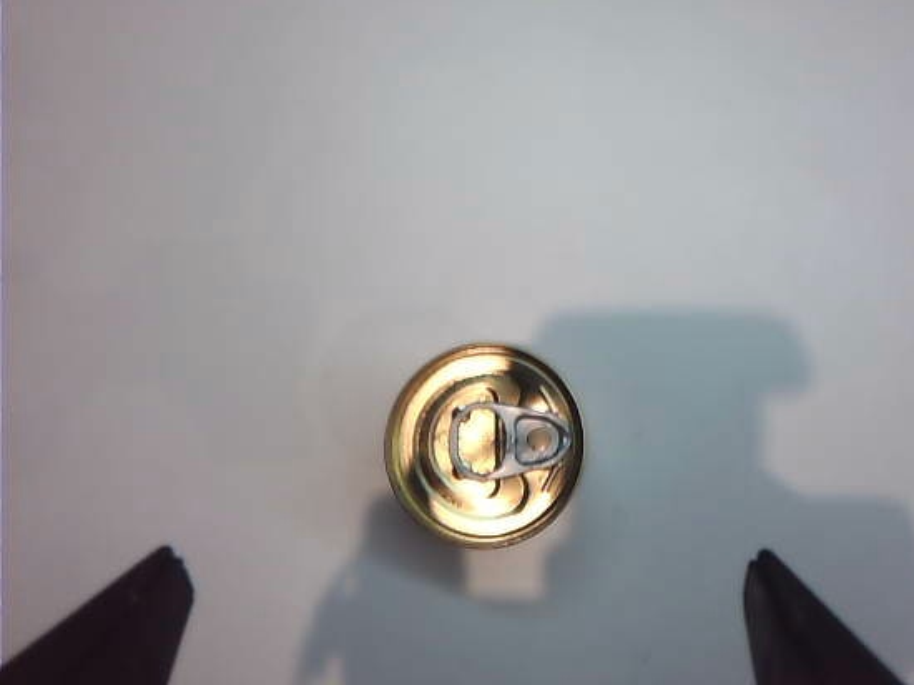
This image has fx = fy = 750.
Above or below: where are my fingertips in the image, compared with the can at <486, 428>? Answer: below
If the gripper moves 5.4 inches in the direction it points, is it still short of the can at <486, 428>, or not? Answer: no
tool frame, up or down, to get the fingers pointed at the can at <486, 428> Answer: down
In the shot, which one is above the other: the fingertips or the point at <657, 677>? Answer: the fingertips
